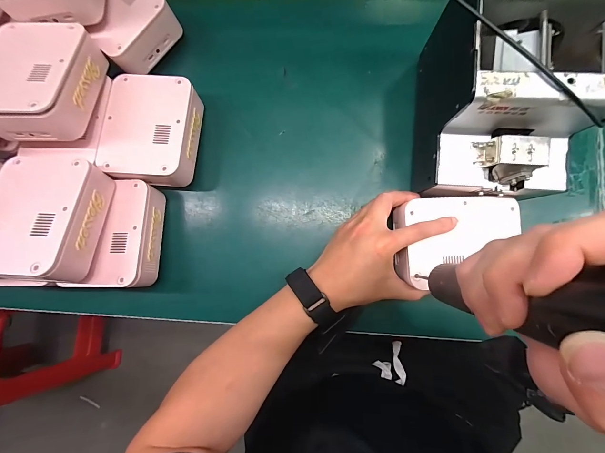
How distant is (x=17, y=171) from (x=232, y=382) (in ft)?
1.06

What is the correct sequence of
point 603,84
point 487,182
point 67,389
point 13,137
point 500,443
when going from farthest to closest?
point 67,389, point 500,443, point 13,137, point 487,182, point 603,84

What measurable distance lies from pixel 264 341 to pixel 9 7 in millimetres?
445

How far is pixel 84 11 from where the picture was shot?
0.31m

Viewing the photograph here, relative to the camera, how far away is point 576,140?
1.150 feet

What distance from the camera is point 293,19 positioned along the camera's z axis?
0.44 m

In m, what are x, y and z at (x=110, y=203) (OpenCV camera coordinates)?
(-0.221, -0.027, 0.327)

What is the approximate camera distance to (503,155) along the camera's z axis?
0.26 m

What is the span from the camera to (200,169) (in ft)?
1.25

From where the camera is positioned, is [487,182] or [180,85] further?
[180,85]

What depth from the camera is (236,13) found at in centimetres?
40.4

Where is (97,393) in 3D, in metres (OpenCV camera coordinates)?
(-0.969, 0.789, 1.339)

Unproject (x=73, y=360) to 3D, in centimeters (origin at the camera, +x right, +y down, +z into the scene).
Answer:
(-73.7, 43.3, 91.1)

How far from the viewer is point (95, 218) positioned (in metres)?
0.31

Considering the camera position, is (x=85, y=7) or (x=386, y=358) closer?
(x=85, y=7)

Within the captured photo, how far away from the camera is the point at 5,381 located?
2.398ft

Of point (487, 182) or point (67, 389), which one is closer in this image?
point (487, 182)

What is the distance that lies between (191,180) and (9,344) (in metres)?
1.15

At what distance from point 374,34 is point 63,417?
5.931ft

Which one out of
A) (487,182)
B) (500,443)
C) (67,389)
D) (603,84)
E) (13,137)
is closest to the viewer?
(603,84)

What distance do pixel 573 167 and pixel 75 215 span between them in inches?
22.42

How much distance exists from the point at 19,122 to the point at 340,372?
49.9cm

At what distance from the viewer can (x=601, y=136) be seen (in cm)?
34.9
